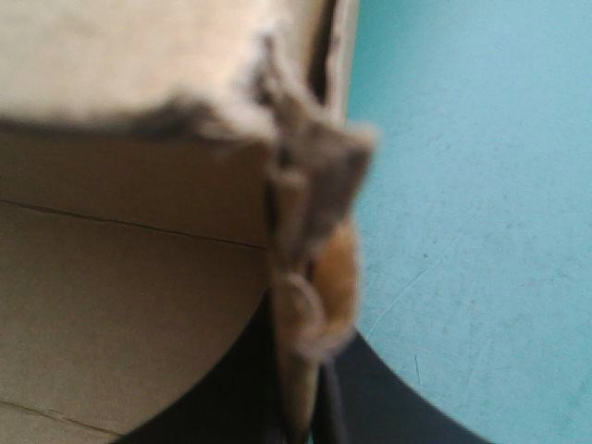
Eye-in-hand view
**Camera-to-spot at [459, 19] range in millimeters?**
308 mm

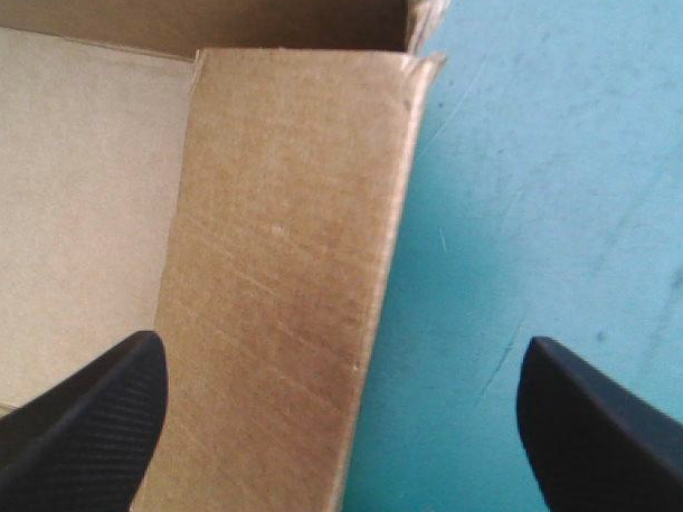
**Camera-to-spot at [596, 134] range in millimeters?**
218 mm

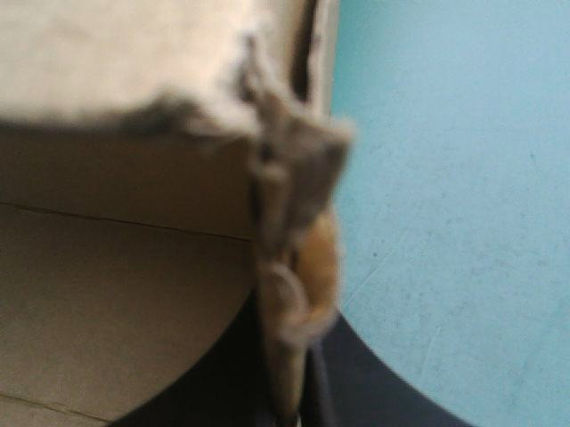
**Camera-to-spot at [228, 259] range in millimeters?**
247 mm

